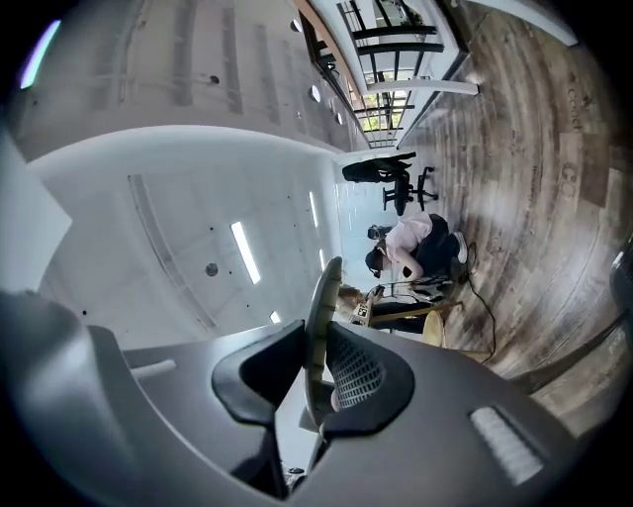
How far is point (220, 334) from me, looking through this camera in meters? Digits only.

4.97

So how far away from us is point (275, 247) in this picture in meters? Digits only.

8.16

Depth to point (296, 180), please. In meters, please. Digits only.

9.12

